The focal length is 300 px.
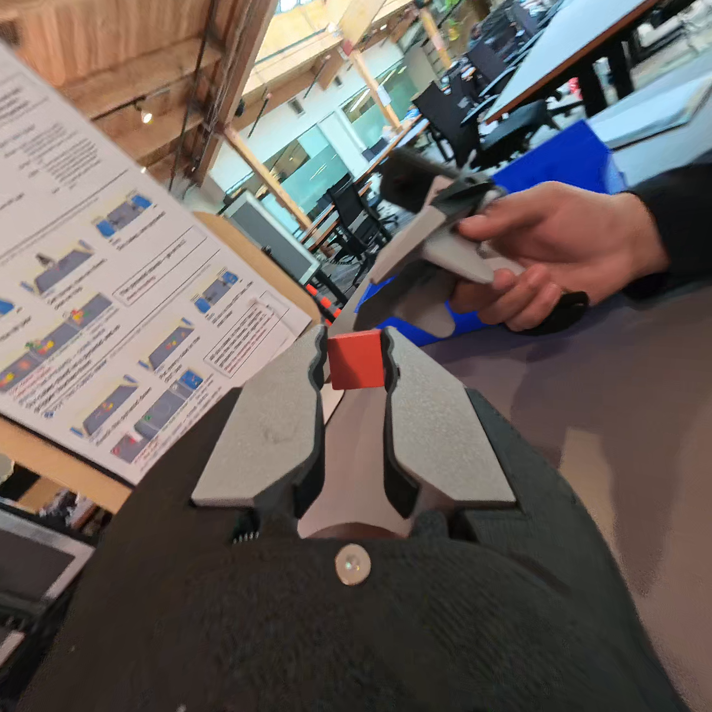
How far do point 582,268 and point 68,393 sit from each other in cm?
47.9

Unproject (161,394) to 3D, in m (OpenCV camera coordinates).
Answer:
(-0.226, 0.045, 0.346)

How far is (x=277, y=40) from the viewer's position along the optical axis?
495.3 cm

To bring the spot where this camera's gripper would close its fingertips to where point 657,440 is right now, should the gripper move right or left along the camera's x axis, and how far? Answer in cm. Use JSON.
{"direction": "right", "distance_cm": 19.1}

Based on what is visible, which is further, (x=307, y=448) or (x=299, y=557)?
(x=307, y=448)

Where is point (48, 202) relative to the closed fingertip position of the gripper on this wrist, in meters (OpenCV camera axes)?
(-0.329, -0.150, 0.167)

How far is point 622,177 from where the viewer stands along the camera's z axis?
1.010 feet

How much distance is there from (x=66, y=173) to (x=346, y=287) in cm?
376.4

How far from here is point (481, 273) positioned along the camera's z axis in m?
0.175

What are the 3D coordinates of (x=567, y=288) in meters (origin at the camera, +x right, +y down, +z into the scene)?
(0.152, -0.048, 0.215)

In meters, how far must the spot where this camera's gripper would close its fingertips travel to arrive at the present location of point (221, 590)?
0.119

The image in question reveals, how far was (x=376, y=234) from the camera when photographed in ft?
10.836

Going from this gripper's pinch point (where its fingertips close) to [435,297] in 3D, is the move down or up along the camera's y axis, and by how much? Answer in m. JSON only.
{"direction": "up", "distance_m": 0.030}

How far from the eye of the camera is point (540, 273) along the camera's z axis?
200mm

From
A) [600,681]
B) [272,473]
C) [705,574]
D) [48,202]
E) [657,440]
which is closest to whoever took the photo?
[600,681]

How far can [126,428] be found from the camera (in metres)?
0.328

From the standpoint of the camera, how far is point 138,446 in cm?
33.0

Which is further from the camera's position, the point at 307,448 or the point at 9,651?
the point at 9,651

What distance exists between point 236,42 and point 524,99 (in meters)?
4.533

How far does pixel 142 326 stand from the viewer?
1.137 feet

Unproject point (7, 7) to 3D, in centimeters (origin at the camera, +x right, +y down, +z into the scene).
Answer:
(-235.9, -236.1, 202.2)

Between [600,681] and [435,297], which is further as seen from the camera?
[435,297]

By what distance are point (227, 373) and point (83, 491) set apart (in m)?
0.180

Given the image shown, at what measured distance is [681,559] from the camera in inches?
5.95

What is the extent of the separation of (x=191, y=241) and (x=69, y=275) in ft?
0.425

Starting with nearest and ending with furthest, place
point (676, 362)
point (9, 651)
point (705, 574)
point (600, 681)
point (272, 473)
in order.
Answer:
point (600, 681) < point (272, 473) < point (705, 574) < point (676, 362) < point (9, 651)

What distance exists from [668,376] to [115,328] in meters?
0.505
